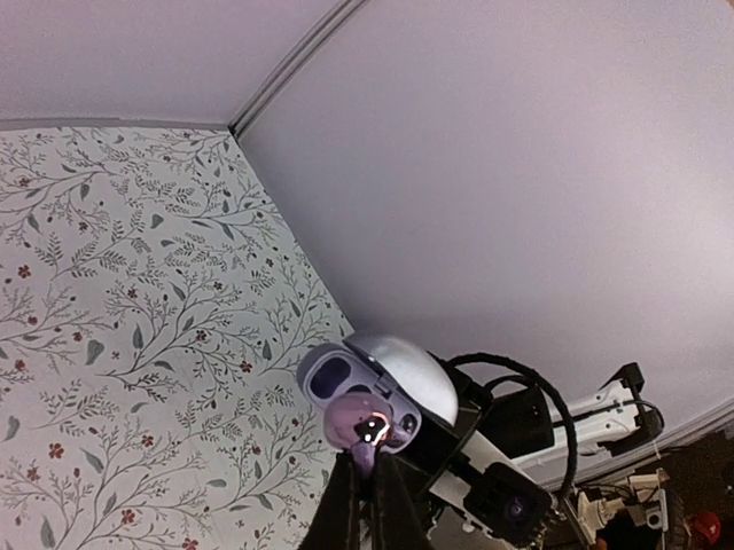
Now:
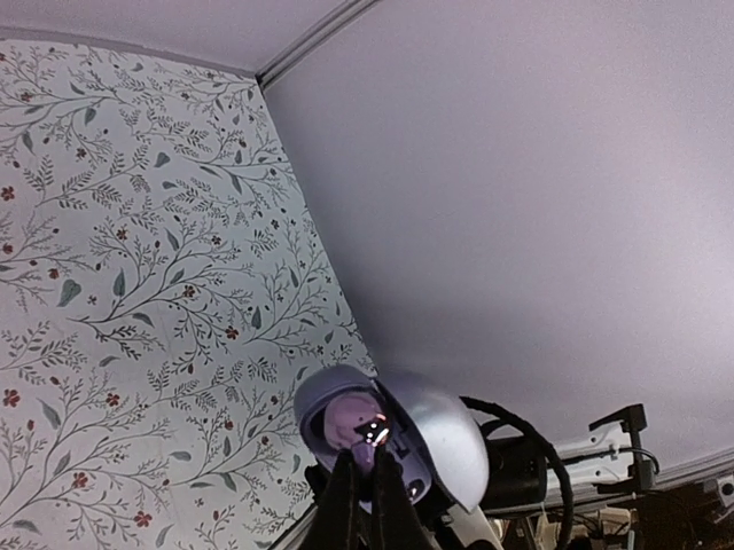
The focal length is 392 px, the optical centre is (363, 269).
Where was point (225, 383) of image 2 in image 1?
[247, 412]
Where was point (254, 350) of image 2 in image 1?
[268, 379]
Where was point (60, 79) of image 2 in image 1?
[51, 162]
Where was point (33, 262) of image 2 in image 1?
[58, 329]
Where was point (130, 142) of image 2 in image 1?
[125, 209]
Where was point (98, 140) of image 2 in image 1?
[96, 212]
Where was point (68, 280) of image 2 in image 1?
[91, 340]
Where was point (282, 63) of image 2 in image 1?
[251, 111]
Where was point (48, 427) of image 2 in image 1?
[93, 473]
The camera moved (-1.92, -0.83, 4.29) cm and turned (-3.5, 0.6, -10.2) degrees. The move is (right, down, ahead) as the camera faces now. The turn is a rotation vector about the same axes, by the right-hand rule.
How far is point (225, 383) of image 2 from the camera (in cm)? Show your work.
Same point in image 1: (247, 412)
Lens distortion: too large to triangulate
Depth by eye ≈ 43.2 cm
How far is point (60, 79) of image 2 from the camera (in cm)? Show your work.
Same point in image 1: (51, 162)
Lens distortion: too large to triangulate
Depth by eye ≈ 34.9 cm
